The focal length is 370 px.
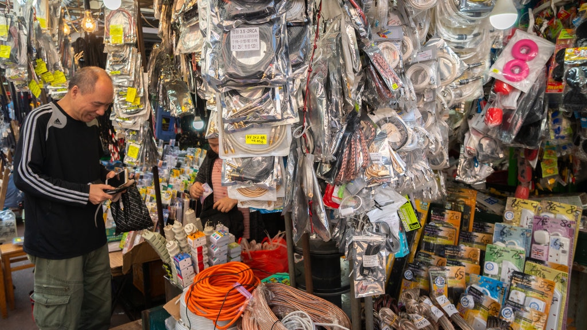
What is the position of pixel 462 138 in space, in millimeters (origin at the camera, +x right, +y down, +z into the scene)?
(1206, -190, 2662)

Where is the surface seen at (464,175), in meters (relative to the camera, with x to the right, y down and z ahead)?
(1.18, 0.07, 2.59)

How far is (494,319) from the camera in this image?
2002 millimetres

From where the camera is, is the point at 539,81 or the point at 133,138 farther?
the point at 133,138

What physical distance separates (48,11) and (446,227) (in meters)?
3.50

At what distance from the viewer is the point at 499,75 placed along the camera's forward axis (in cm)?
233

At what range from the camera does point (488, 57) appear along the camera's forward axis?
2250 millimetres

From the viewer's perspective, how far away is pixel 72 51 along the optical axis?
10.9 ft

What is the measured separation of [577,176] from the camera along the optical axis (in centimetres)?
289

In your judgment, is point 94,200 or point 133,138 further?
point 133,138

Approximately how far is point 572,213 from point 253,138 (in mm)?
2143

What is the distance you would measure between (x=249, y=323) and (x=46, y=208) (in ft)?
4.56

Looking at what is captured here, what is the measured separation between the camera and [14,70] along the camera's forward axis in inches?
117

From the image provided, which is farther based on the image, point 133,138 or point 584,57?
point 133,138

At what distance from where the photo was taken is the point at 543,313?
2.02 m

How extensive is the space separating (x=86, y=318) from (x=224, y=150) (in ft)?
6.19

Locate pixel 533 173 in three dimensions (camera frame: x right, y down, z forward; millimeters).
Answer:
(1916, 66, 2979)

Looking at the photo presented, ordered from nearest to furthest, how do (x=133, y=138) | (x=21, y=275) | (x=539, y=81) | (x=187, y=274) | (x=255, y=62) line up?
(x=255, y=62) < (x=187, y=274) < (x=539, y=81) < (x=133, y=138) < (x=21, y=275)

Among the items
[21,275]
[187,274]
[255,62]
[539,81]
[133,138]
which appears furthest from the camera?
[21,275]

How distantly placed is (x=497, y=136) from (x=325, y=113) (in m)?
1.68

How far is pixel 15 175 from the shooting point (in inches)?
77.0

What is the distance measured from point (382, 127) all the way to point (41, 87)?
311 cm

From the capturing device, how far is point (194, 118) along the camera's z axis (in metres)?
3.78
